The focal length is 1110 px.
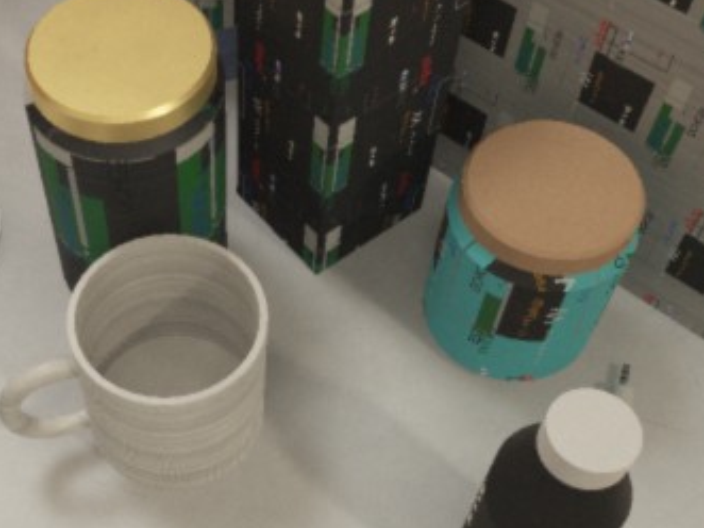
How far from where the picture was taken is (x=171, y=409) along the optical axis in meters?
0.426

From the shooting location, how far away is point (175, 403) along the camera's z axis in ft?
1.387

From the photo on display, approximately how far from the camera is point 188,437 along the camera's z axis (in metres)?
0.448

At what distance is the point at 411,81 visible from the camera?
1.614 ft

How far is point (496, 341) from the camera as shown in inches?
19.93

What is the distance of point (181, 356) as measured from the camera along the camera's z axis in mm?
524

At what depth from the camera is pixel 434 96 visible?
20.32 inches

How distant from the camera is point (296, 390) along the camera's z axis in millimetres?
524

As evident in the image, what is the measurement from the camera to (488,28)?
51.9cm

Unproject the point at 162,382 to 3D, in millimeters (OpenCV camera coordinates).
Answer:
(-88, 55, 515)

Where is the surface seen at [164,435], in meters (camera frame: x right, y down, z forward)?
(-0.075, 0.069, 0.444)

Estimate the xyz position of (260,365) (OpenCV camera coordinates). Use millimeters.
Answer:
(-37, 41, 453)
